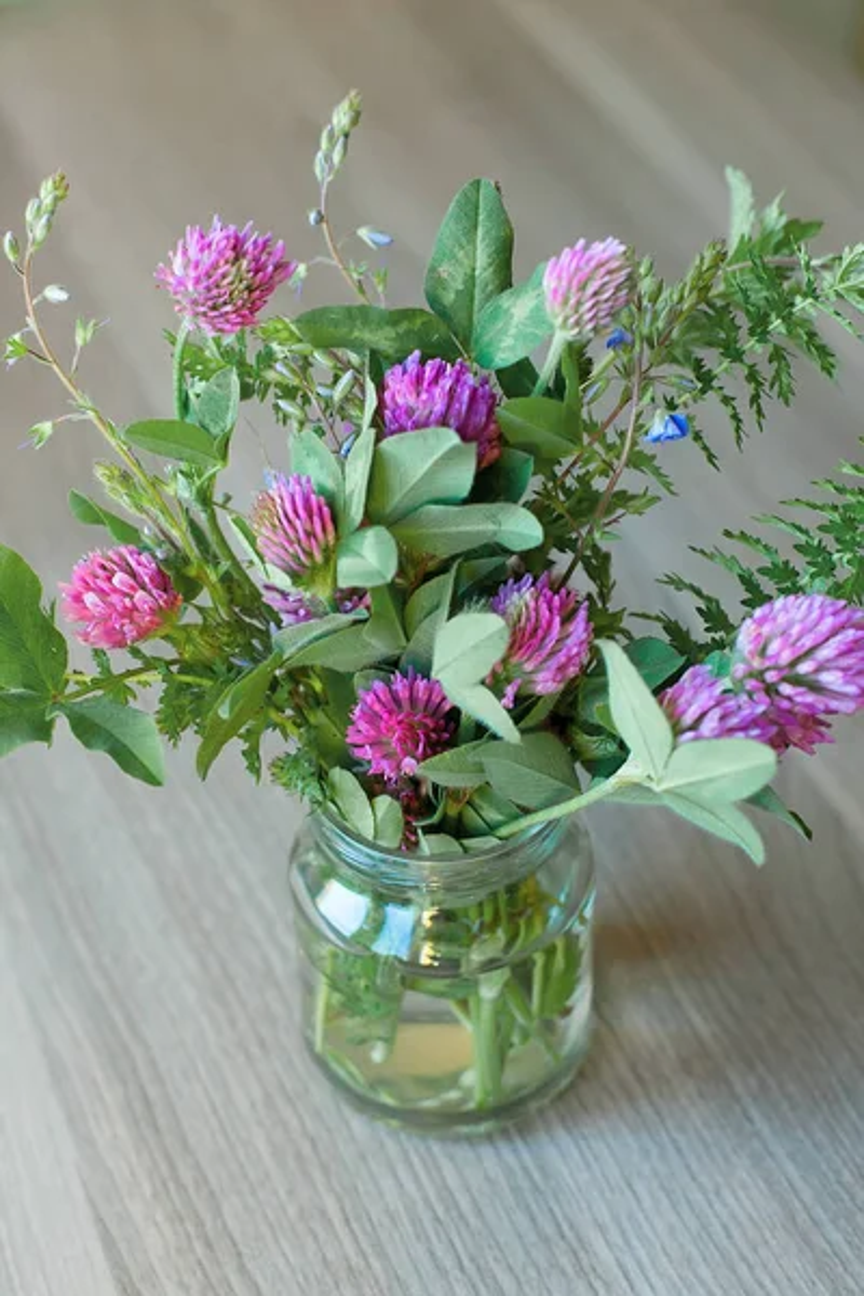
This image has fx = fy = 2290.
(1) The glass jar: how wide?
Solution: approx. 7.7 cm
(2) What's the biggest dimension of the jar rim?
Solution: approx. 6.4 cm
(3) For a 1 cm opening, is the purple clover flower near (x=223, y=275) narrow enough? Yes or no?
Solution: no
